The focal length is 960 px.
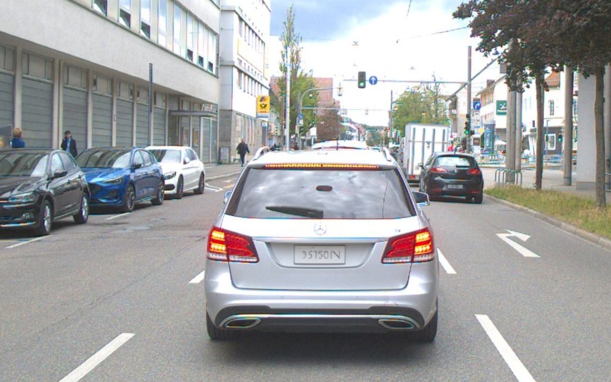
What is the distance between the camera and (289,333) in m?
6.72

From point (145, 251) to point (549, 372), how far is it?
28.9 ft

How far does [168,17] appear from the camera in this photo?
4391 cm

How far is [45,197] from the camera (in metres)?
16.7

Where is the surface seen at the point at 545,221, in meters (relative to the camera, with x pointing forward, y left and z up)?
(21.75, -5.47, -0.67)

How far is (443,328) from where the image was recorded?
7.51 meters

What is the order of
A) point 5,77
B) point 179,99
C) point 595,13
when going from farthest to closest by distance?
point 179,99 > point 5,77 > point 595,13

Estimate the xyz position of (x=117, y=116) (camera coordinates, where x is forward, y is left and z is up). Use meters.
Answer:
(38.36, 7.36, 2.81)

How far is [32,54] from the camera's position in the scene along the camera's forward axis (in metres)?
28.7

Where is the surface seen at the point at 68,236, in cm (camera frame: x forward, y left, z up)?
(1726, 415, -75)

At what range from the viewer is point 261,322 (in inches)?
264

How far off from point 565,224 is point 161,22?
2667 centimetres

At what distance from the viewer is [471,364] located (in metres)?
6.91

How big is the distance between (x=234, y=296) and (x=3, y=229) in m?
10.4

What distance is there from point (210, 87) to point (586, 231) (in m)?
39.0

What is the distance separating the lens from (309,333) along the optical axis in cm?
675

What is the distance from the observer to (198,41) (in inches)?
2049

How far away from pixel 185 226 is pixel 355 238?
1238 cm

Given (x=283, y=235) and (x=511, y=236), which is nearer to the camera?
(x=283, y=235)

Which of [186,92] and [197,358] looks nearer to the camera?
[197,358]

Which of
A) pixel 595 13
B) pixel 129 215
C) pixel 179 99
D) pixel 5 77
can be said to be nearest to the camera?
pixel 595 13

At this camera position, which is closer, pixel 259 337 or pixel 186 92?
pixel 259 337

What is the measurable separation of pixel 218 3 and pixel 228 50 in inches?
118
